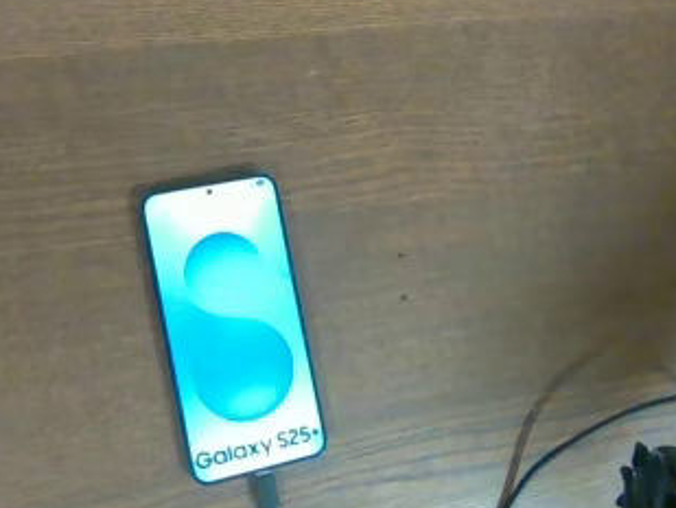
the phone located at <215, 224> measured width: 7.3 centimetres.
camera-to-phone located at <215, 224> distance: 38.5 centimetres.
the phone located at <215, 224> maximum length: 15.7 centimetres.
